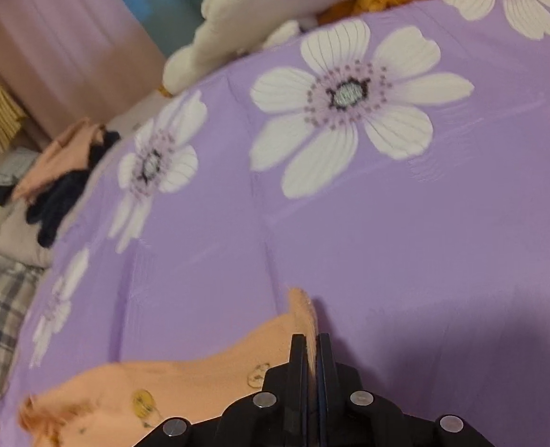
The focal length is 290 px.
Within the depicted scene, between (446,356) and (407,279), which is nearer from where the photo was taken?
(446,356)

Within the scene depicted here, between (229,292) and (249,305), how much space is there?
2.2cm

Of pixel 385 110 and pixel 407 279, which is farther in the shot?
pixel 385 110

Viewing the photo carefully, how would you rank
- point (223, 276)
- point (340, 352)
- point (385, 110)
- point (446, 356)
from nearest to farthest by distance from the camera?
1. point (446, 356)
2. point (340, 352)
3. point (223, 276)
4. point (385, 110)

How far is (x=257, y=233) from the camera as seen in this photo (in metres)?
0.20

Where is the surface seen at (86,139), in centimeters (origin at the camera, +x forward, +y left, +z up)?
(57.6, 45.5, 21.9)

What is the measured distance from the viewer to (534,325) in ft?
0.24

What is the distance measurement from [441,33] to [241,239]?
12.34 inches

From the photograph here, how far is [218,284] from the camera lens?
0.625ft

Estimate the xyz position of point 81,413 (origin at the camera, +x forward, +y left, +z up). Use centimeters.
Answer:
(16.6, 17.0, -14.6)

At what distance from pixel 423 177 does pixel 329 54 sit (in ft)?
0.75

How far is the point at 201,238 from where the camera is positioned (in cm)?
24.1

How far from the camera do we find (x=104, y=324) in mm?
254

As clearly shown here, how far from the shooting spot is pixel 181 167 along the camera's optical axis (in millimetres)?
349

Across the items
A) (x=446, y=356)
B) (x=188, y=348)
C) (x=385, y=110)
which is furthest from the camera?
(x=385, y=110)

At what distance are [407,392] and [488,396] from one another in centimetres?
3.3

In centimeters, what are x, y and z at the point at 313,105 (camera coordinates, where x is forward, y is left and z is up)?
(28.7, -3.7, 12.4)

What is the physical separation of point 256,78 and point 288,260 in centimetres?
26.6

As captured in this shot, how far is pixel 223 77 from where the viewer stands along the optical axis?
1.210 ft

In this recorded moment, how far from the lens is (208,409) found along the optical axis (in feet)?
0.41

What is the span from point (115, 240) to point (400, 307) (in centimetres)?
39.8

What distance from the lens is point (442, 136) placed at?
0.17 metres

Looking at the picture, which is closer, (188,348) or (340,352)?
(340,352)
